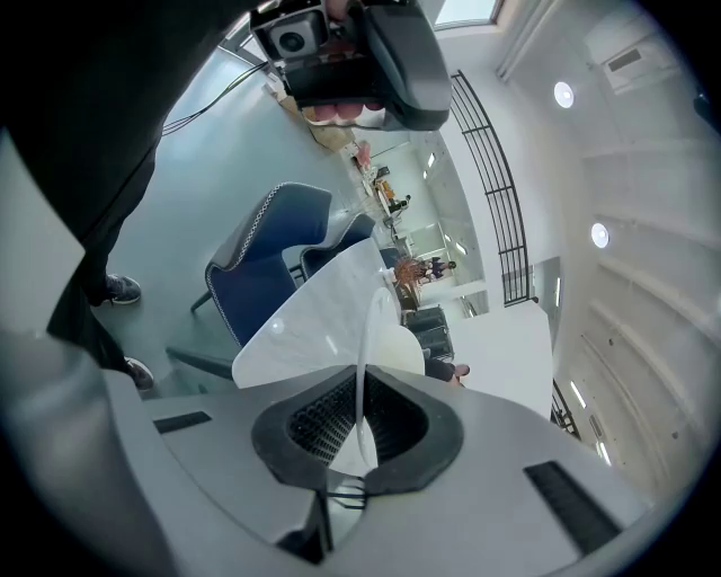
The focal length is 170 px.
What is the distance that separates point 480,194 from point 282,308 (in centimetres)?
462.9

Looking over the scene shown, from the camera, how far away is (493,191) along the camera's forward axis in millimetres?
3119

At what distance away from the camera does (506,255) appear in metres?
3.67

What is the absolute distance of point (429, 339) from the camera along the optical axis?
3.42 metres

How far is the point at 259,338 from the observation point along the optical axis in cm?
28.5

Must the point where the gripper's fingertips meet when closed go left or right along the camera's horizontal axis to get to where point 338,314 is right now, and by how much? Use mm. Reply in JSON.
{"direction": "left", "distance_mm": 69}

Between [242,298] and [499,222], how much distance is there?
4.99 metres

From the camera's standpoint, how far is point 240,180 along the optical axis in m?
1.10

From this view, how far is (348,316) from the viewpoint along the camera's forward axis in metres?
0.59

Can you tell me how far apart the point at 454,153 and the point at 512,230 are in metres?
2.33

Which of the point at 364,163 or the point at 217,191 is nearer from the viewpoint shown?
the point at 217,191

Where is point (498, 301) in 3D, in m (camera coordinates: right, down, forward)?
(3.866, 0.470, 4.092)

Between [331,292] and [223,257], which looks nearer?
[223,257]

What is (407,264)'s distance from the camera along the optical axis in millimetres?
1059

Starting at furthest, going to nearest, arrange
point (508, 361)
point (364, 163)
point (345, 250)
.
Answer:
1. point (364, 163)
2. point (508, 361)
3. point (345, 250)

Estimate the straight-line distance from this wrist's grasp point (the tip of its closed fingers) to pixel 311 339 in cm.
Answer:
33.3

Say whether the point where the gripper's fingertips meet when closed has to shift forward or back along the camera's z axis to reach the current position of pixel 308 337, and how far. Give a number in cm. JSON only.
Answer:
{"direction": "forward", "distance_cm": 29.1}

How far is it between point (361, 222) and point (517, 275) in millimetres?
5191

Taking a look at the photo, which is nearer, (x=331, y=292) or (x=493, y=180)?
(x=331, y=292)

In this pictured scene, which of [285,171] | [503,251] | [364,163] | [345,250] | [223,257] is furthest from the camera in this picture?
[364,163]

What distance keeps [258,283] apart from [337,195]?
2.74m

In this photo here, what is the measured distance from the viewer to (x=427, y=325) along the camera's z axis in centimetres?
389.1

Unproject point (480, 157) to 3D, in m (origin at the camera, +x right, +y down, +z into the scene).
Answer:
(2.690, -2.913, 2.883)

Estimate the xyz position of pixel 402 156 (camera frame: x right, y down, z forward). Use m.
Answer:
(1.477, -4.717, 5.297)

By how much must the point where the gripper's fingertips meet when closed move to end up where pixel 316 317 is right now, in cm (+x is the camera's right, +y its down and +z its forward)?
(-11.7, 3.4, 33.8)

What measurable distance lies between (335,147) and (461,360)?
527.6cm

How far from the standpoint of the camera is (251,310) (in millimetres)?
558
